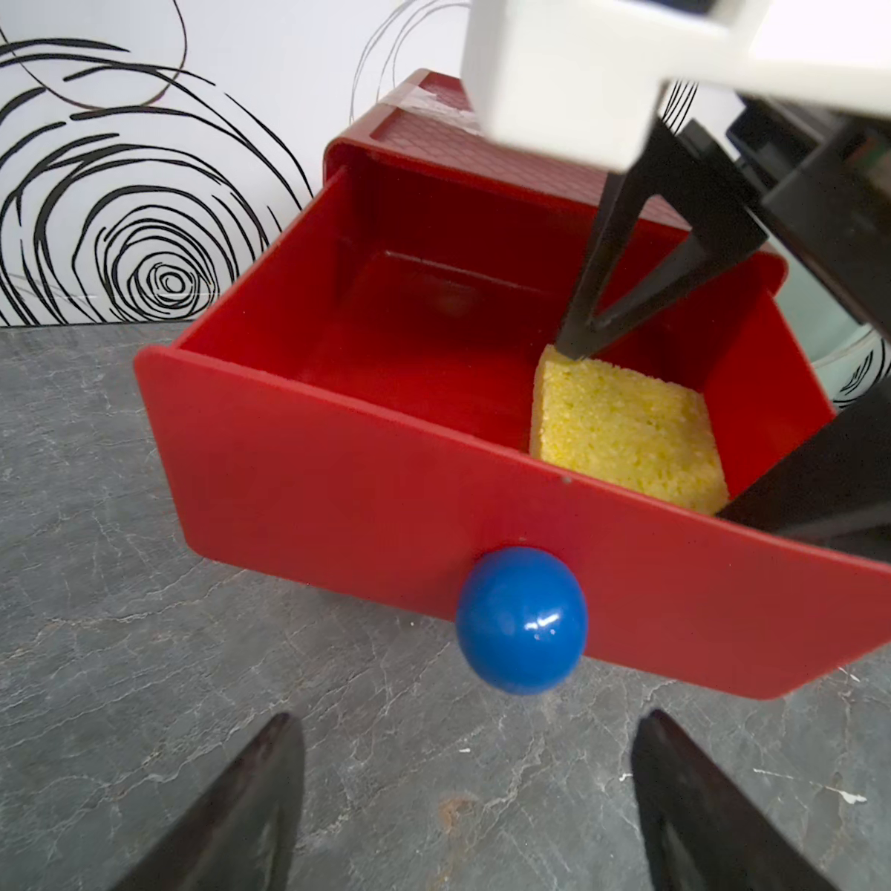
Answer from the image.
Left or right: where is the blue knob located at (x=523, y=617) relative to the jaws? Right.
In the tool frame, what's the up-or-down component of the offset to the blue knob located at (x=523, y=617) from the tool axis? 0.016 m up.
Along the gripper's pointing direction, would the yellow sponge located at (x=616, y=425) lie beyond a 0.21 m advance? No.
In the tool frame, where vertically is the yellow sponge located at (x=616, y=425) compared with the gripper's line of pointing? 0.009 m up.
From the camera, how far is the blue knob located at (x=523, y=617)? 0.098 m.
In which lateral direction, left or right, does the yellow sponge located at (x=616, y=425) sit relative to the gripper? Right.
